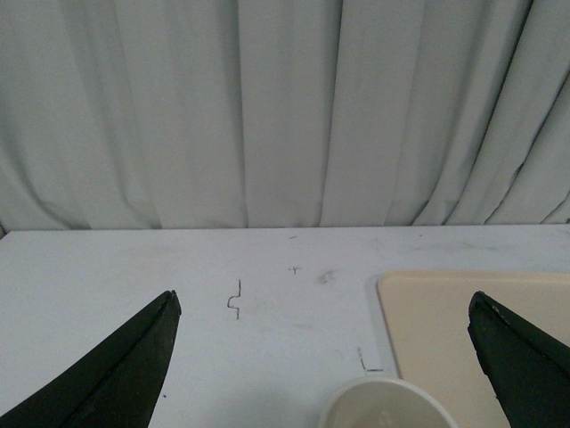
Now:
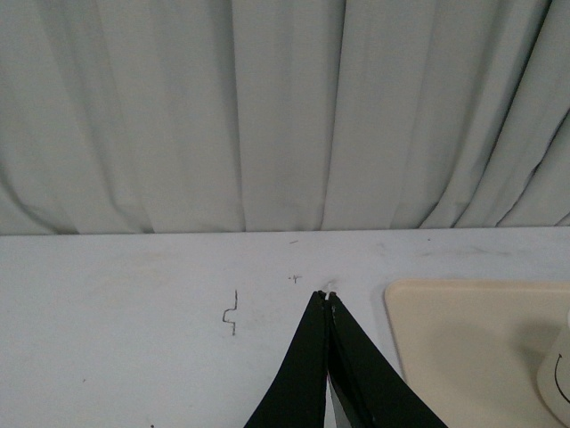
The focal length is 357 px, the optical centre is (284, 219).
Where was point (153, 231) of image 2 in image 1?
[161, 227]
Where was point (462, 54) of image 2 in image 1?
[448, 63]
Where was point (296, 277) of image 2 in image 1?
[295, 269]
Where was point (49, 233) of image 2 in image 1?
[63, 228]
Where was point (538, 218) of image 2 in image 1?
[524, 216]
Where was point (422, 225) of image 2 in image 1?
[415, 222]
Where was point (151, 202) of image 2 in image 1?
[160, 199]
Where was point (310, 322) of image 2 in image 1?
on the gripper
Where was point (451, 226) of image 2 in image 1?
[443, 223]
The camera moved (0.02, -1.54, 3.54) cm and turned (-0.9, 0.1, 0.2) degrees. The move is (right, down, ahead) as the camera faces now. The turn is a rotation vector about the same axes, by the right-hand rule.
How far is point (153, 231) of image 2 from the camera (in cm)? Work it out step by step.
Same point in image 1: (161, 227)
Lens distortion: small
Corrected for the turn = (161, 227) rotated by (0.9, -0.1, -0.2) degrees = (160, 222)
Parallax in y = 222 - 231 = -9 px, too small to triangulate
Estimated depth ≈ 56.4 cm
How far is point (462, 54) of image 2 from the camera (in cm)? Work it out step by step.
Same point in image 1: (448, 63)
Lens distortion: small
Corrected for the turn = (448, 63) rotated by (0.9, -0.1, -0.2) degrees = (448, 56)
Parallax in x = 448 - 462 = -14 px
Pixels from centre = 448 - 284 = 164 px
Depth = (focal length × move right - pixels from centre × move ahead) / parallax = (357 × 0.02 - 164 × 3.54) / (-14) = (7.14 - 580.56) / (-14) = -573.42 / (-14) = 41.0 cm
